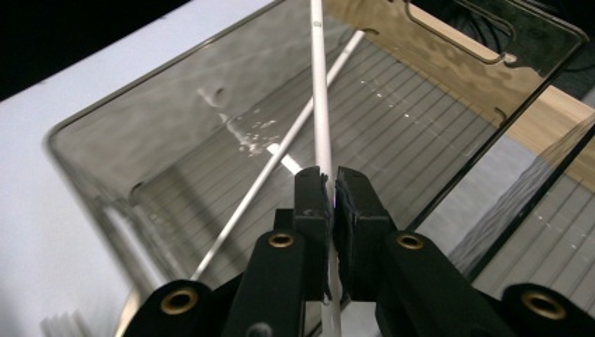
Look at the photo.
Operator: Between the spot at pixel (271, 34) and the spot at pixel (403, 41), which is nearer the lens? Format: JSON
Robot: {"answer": "spot at pixel (271, 34)"}
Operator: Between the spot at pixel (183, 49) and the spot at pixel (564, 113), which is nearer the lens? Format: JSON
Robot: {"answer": "spot at pixel (564, 113)"}
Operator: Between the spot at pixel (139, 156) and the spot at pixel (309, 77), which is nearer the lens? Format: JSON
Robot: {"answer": "spot at pixel (139, 156)"}
